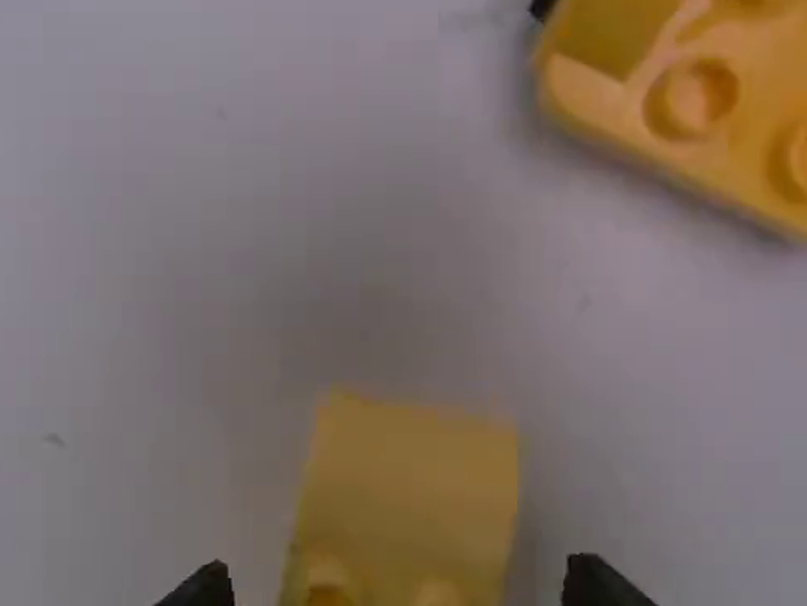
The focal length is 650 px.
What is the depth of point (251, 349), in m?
0.106
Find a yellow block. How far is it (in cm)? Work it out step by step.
Pixel: (401, 511)
Edges: (288, 548), (503, 591)
Span in the image = sqrt((503 - 288)^2 + (591 - 548)^2) = 219 px
True span ≈ 3.1 cm
Distance = focal length * true span / span in the image = 650 * 3.1 / 219 = 9.2 cm
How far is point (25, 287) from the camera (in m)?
0.106
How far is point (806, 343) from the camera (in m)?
0.101
